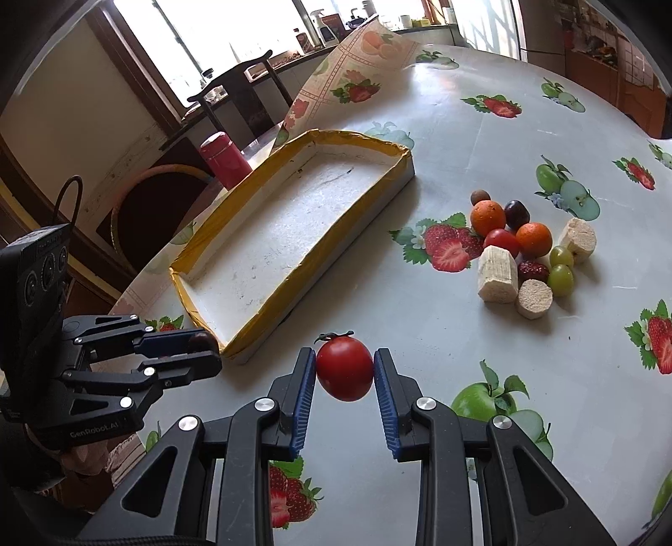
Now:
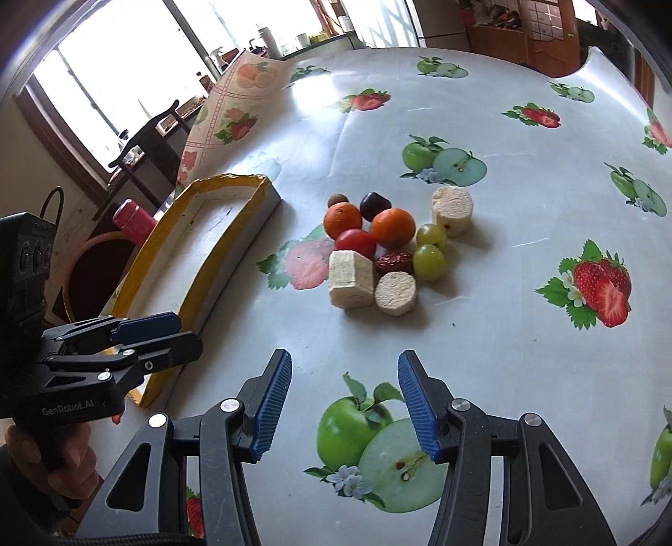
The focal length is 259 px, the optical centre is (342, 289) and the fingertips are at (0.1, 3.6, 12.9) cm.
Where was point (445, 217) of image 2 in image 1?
[576, 246]
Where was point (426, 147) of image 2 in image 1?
[555, 172]
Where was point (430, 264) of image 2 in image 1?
[563, 282]
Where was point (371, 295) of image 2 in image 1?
[516, 295]
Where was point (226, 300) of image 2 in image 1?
[348, 260]
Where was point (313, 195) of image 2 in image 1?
[449, 181]
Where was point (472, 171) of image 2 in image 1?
[589, 208]
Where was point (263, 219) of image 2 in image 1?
[397, 189]
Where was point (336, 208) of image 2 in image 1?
[488, 205]
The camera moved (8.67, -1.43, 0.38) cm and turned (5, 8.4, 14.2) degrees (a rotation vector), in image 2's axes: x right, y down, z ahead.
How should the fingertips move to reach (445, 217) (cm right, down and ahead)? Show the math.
Match in image 1: (576, 246)
Lens distortion: too large to triangulate
Depth ≈ 18.1 cm
Right of the camera ≈ 7.8 cm
Down from the camera ≈ -5.4 cm
Offset = (right, down, depth) - fingertips = (7.8, -5.4, 18.1) - (0.1, 3.6, 12.9) = (7.7, -9.0, 5.2) cm
Between the fingers? no
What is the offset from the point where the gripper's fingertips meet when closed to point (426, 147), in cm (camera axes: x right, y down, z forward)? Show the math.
Match in image 1: (555, 172)
Lens distortion: too large to triangulate
Depth ≈ 24.9 cm
Right of the camera ≈ 9.5 cm
Down from the camera ≈ -16.0 cm
Offset = (right, down, depth) - fingertips = (9.5, -16.0, 24.9) - (0.1, 3.6, 12.9) = (9.4, -19.6, 12.0) cm
Between the fingers? no
